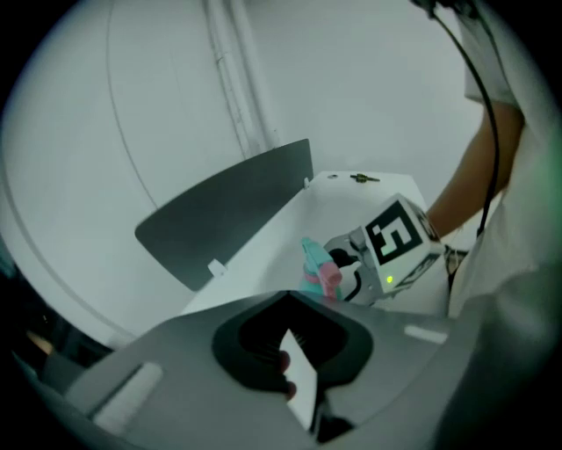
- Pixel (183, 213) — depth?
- 10.2 inches.
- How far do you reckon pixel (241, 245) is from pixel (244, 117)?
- 22.6 inches.
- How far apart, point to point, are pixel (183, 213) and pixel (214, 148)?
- 16.7 inches.
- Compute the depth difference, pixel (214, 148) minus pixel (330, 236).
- 5.4 inches.
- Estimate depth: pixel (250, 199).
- 16.5 inches.
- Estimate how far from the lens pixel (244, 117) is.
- 19.7 inches.
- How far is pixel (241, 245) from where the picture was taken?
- 16.7 inches.
